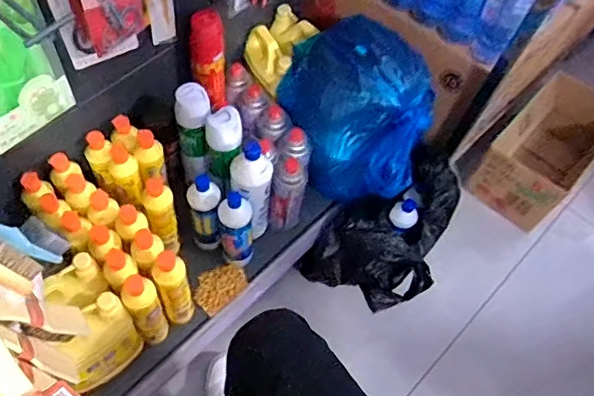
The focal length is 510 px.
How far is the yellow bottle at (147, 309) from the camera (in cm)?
86.7
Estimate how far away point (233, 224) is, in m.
0.93
